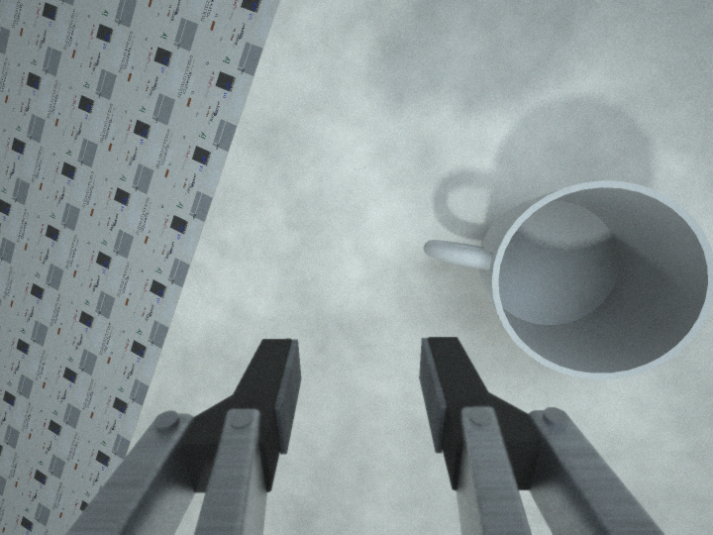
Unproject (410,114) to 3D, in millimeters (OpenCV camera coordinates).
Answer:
(39, -110, 283)

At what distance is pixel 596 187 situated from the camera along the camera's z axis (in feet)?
0.57

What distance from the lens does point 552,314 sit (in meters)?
0.27

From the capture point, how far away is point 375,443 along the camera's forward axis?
12.37 inches

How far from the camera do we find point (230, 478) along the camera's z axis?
6.7 cm

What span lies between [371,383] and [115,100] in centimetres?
119.6

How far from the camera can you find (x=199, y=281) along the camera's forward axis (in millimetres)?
337

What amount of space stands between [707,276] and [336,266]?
21.7cm

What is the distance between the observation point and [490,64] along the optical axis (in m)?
0.27

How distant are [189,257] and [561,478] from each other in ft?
3.77

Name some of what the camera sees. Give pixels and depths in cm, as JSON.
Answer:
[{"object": "mug", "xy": [594, 277], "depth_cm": 26.1}]

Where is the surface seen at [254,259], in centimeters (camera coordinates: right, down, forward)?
(-8.3, -0.7, 32.3)

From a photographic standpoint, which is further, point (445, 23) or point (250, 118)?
point (250, 118)

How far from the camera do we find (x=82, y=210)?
1171 millimetres

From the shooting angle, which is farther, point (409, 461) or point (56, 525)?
point (56, 525)

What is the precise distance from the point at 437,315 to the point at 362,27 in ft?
0.71

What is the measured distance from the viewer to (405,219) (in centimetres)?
29.1

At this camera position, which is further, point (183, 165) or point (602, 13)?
point (183, 165)
